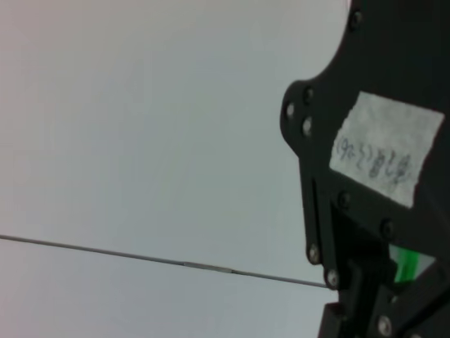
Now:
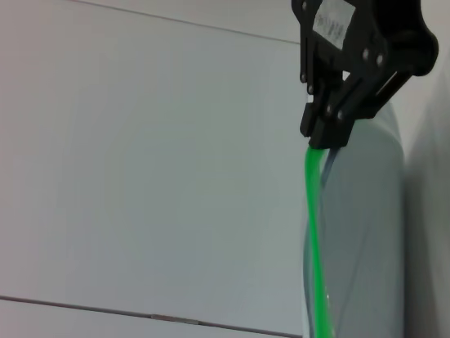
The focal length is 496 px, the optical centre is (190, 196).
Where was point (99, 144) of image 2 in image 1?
[130, 84]
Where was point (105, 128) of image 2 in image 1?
[137, 66]
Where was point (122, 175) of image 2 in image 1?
[154, 117]
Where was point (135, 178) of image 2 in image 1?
[168, 120]
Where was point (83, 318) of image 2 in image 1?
[117, 260]
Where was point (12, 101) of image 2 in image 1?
[41, 38]
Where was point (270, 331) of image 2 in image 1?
[305, 278]
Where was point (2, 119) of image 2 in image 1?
[31, 57]
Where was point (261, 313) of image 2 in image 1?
[296, 259]
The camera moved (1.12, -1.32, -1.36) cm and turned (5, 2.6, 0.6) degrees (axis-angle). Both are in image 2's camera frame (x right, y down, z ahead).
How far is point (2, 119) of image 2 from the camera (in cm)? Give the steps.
Match in image 1: (31, 57)
Lens distortion: small
With the camera's turn undone = (31, 57) rotated by (-5, -2.6, -0.6) degrees = (8, 103)
Parallax in y = 103 - 119 = -16 px
Pixels from centre = 103 - 196 = -93 px
Depth = (focal length * move down - pixels from centre * move ahead) / parallax = (496 * (-1.32) - (-93) * (-1.36)) / (-16) = (-654.72 - 126.48) / (-16) = -781.2 / (-16) = 48.8 cm
